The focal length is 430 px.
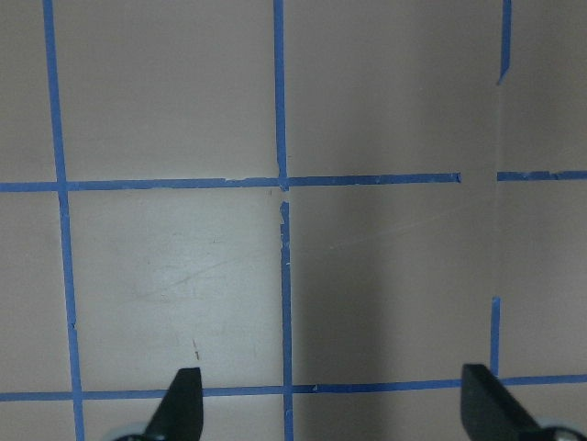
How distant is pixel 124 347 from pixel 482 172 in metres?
0.445

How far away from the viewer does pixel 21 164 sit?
45.4cm

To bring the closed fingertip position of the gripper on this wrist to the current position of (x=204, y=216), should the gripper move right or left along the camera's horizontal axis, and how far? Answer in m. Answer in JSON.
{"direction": "left", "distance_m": 0.113}

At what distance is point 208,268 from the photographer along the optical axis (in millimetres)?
472

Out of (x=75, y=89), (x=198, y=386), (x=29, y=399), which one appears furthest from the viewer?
(x=29, y=399)

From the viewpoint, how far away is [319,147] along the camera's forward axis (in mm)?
461

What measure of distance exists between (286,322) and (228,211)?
0.140 metres

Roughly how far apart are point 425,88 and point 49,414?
1.827 ft

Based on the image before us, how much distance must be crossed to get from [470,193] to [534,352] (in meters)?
0.203

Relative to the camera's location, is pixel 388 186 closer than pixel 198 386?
No

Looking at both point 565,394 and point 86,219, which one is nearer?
point 86,219

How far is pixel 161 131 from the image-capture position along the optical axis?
0.454 m

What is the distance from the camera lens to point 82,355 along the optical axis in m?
0.479

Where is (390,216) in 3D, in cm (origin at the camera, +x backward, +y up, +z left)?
(-47.1, 0.6, -10.4)

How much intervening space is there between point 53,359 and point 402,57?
0.509 metres

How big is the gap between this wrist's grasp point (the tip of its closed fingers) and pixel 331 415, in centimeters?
37.5

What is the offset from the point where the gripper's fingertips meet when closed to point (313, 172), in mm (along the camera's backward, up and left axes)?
(-303, 112, -6)

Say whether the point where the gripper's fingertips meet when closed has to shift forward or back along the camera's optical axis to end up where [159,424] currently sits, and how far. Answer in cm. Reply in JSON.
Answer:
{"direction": "back", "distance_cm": 4.9}

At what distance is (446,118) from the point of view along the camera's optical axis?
1.510ft

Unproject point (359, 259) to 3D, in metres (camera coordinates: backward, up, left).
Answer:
(-0.475, -0.042, -0.072)

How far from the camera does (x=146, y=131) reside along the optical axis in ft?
1.489

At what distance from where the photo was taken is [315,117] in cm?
45.7

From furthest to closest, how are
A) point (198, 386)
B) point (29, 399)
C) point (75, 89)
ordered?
point (29, 399), point (75, 89), point (198, 386)

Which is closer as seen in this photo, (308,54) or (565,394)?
(308,54)

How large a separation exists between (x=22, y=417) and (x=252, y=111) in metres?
0.435

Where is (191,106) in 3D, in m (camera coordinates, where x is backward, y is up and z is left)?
(-0.452, 0.123, 0.111)

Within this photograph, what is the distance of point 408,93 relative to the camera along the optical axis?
1.498ft
